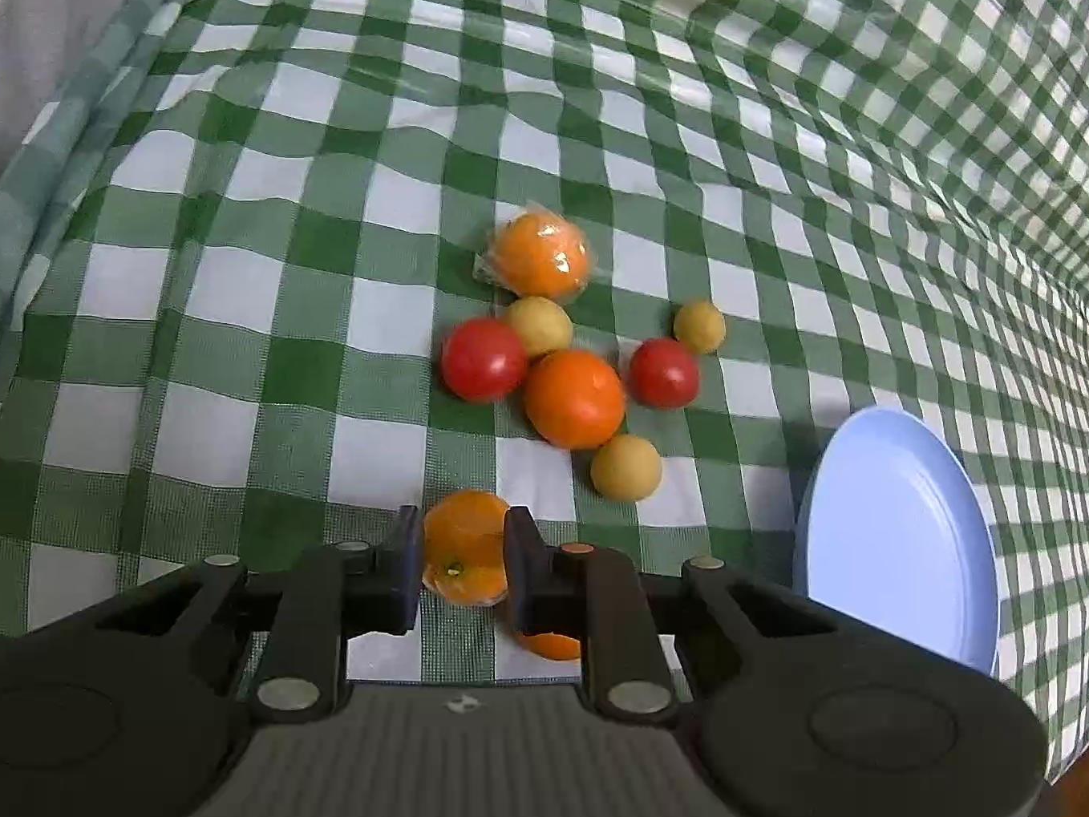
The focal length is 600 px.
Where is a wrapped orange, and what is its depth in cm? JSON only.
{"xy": [466, 548], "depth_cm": 14.3}
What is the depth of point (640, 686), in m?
0.060
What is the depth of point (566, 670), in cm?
18.9
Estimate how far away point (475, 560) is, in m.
0.142
